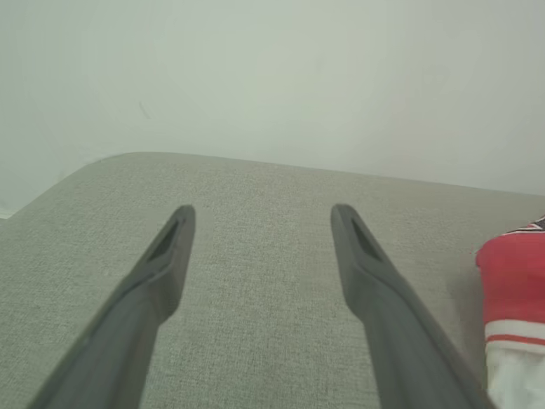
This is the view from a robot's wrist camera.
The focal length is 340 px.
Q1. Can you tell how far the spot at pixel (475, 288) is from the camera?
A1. The range from the camera to the spot at pixel (475, 288) is 283 millimetres.

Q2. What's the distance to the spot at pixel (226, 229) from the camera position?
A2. The photo places the spot at pixel (226, 229) at a depth of 328 millimetres.

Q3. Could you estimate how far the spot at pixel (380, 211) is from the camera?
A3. Along the camera's viewing axis, the spot at pixel (380, 211) is 382 millimetres out.

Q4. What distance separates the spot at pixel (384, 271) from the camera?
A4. In camera coordinates, the spot at pixel (384, 271) has a depth of 81 millimetres.

